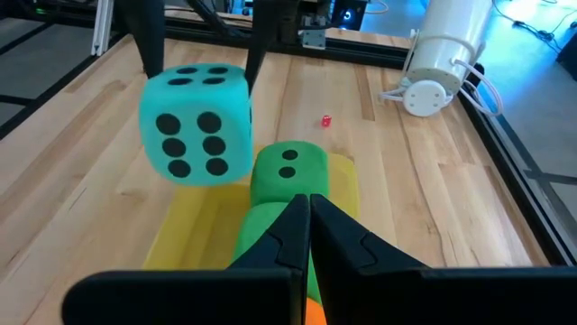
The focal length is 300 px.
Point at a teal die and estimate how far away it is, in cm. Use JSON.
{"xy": [195, 116], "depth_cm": 20.5}
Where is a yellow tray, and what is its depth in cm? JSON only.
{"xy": [195, 242], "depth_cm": 32.6}
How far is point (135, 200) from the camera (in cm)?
35.6
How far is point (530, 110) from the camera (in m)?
2.325
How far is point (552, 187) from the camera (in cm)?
174.5
